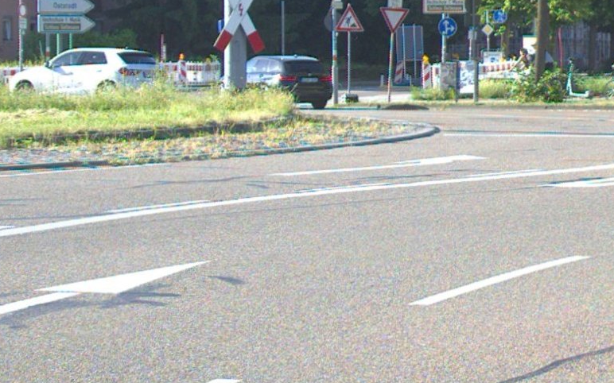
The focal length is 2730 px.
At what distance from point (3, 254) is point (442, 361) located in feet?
18.2

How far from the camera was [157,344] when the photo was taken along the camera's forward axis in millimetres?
12936

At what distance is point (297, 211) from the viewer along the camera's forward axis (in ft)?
68.4

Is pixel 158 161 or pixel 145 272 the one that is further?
pixel 158 161

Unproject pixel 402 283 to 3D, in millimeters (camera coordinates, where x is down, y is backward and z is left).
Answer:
(526, -15768, -550)

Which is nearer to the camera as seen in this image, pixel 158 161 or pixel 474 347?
pixel 474 347

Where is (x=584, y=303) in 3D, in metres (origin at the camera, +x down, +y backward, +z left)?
(0.60, -14.70, -1.50)

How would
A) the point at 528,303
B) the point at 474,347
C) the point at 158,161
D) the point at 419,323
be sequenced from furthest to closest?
the point at 158,161
the point at 528,303
the point at 419,323
the point at 474,347

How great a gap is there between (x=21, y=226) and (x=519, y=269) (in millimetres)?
4402

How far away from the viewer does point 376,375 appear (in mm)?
11973

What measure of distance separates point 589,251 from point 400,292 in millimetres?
2758

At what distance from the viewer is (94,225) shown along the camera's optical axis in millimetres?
19472

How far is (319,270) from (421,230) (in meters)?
3.07

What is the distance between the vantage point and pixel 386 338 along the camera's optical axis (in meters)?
13.2

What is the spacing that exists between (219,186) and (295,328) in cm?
1031

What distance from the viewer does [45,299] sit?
14.8m

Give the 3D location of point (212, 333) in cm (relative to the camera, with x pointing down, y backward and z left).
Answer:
(68, -1329, 45)

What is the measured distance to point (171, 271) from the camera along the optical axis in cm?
1625

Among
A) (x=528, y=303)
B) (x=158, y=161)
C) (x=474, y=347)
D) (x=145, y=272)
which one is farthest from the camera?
(x=158, y=161)

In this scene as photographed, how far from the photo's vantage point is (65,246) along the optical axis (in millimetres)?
17955

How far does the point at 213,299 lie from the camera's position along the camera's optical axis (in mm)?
14786

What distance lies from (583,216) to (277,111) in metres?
16.3

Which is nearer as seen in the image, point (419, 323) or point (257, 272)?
point (419, 323)
